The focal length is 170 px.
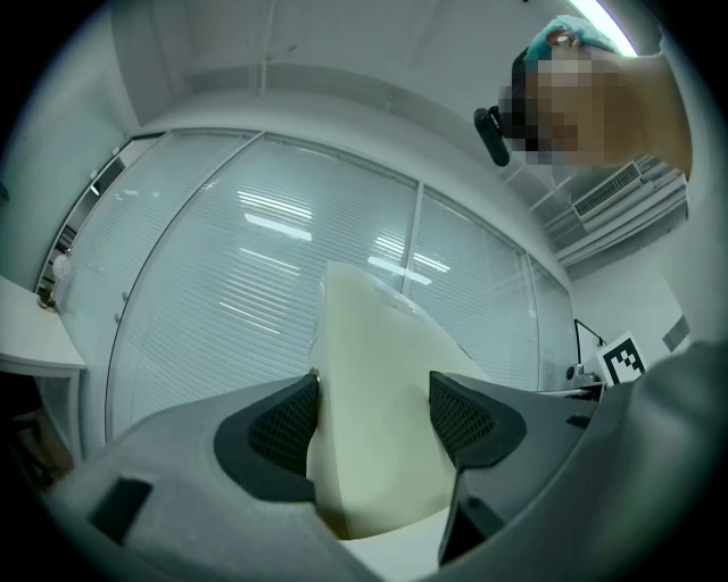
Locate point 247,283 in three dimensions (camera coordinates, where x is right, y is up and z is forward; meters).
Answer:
(-0.430, 0.024, 0.543)

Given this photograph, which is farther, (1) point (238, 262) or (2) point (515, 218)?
(2) point (515, 218)

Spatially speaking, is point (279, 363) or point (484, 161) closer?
point (279, 363)

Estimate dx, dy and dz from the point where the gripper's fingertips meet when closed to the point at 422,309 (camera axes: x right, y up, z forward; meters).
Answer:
(0.226, -0.030, 0.598)

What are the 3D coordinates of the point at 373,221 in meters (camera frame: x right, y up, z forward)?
(0.030, 0.339, 0.803)

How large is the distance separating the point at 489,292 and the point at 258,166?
1.49 metres

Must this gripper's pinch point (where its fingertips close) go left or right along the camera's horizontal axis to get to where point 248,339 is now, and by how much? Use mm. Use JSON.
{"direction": "left", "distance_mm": 399}

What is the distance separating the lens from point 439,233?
2.999ft

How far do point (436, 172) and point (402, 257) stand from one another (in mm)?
933

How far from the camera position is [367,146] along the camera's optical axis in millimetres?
1013

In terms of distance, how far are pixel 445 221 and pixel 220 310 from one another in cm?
121.5

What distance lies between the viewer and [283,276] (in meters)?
0.59

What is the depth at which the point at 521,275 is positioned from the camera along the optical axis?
108.2 centimetres

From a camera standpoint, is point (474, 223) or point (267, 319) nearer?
point (267, 319)

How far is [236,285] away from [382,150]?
126.5cm

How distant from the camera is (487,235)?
1.09m

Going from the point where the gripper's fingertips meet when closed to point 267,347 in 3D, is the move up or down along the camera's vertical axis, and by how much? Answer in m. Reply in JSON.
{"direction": "down", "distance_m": 0.134}

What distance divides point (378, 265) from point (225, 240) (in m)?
0.64

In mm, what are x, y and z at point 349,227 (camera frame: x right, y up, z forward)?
(-80, 283, 748)

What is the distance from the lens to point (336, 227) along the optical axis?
72.8 centimetres

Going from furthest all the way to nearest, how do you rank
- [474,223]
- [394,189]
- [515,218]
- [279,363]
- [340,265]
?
[515,218] → [474,223] → [394,189] → [340,265] → [279,363]

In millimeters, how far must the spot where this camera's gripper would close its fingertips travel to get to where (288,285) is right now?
565

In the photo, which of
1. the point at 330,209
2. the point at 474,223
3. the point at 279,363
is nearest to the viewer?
the point at 279,363

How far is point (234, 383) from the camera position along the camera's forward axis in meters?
0.43

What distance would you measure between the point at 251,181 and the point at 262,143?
0.41 m

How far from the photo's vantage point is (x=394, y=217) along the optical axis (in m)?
0.85

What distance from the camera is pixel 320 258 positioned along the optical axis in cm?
65.8
